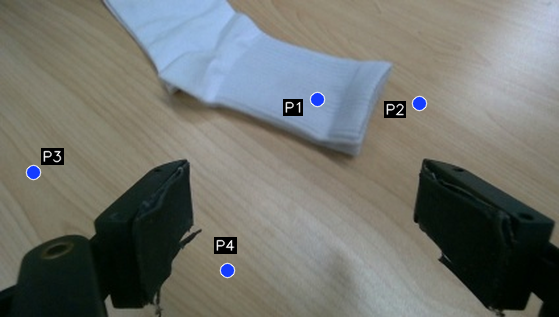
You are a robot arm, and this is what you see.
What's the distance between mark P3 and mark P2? approx. 26 centimetres
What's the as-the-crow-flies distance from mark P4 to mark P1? approx. 12 centimetres
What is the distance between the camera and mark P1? approx. 19 centimetres
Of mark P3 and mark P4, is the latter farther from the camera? no
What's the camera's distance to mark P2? approx. 20 centimetres
